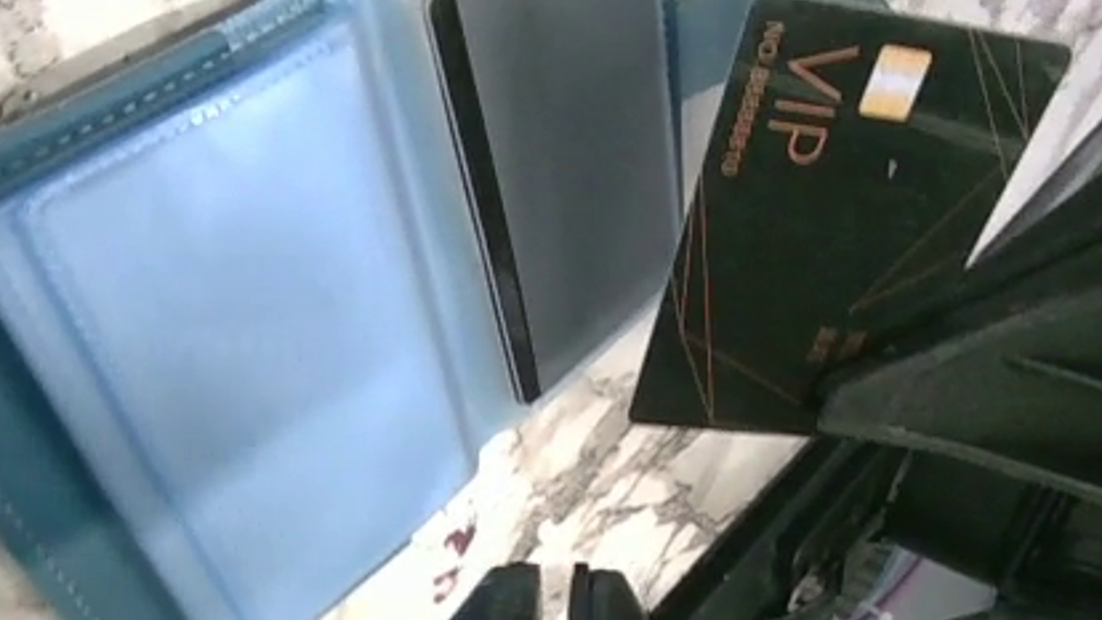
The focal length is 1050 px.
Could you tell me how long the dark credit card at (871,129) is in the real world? 80 mm
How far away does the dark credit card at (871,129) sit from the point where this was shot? 168 mm
